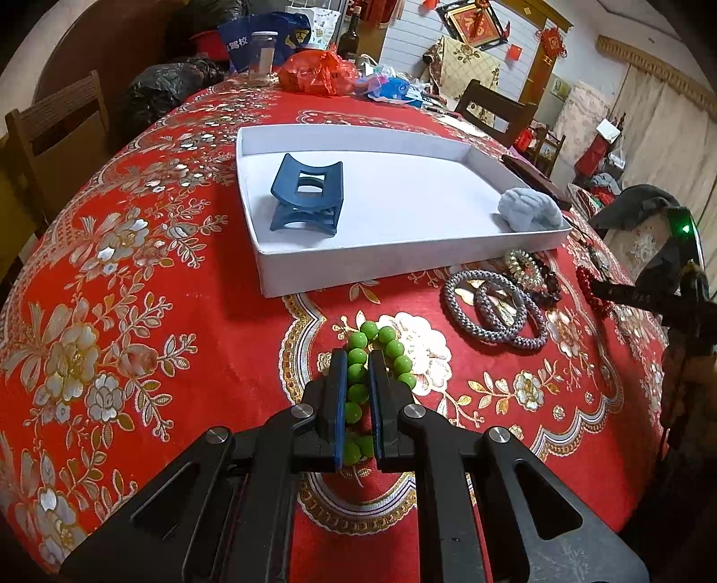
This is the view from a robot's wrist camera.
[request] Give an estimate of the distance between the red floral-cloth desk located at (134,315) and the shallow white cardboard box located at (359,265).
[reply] 13.5 cm.
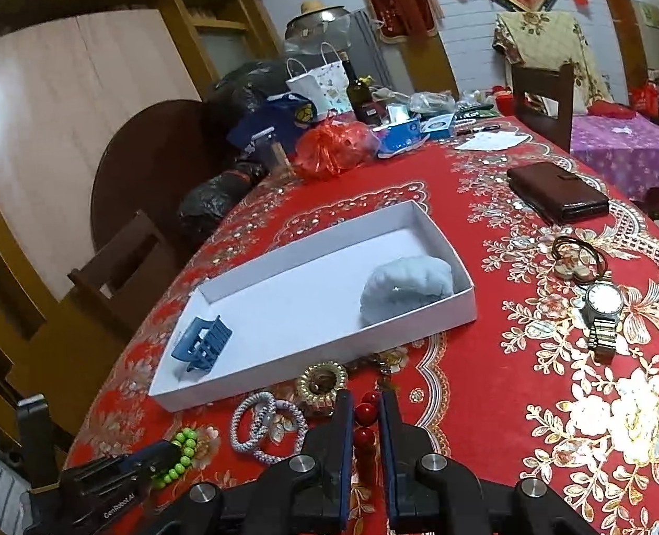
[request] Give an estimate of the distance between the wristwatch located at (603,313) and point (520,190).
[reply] 26.1 cm.
